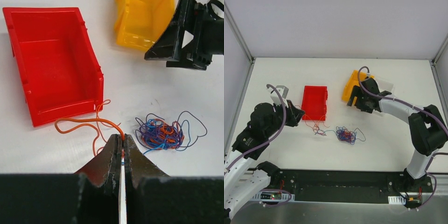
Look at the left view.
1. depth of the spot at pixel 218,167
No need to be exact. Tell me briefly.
450 mm, roughly.
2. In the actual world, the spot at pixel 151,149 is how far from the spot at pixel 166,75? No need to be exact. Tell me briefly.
Around 184 mm, point to point.
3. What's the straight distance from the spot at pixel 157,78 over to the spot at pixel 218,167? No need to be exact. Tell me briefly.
About 249 mm.
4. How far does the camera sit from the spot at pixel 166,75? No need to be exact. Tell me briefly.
It's about 475 mm away.
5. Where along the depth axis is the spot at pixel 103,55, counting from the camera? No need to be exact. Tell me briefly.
Roughly 434 mm.
